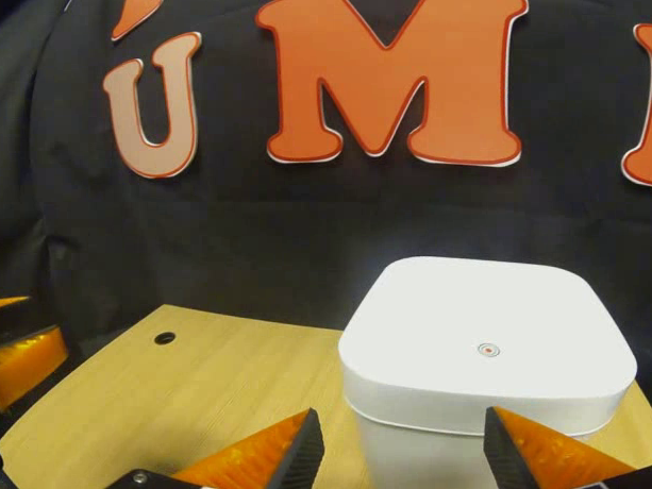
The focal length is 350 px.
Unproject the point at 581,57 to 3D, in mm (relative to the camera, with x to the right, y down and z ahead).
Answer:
(286, -274, 266)

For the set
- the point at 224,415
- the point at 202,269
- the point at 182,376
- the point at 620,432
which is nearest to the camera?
the point at 620,432

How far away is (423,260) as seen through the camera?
1.090ft

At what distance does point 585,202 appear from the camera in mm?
366

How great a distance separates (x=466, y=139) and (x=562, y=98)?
0.14 metres

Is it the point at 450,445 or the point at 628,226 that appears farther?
the point at 628,226

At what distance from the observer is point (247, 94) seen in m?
0.44

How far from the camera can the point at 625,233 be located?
14.21 inches

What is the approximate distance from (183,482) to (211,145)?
0.53 metres

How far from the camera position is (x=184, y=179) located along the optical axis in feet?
1.88

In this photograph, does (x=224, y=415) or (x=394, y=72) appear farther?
(x=224, y=415)

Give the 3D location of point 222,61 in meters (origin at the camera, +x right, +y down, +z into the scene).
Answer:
(-0.167, -0.305, 0.420)

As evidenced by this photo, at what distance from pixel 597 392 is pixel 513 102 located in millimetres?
367

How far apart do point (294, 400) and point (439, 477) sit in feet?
1.11

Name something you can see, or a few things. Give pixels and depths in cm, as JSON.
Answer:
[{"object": "wooden desk", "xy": [182, 400], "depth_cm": 51.9}, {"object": "white desktop garbage bin", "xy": [485, 378], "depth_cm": 16.0}]

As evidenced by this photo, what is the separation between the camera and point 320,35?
36.0cm

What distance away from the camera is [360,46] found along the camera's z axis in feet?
1.16

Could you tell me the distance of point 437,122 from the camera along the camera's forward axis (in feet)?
1.25
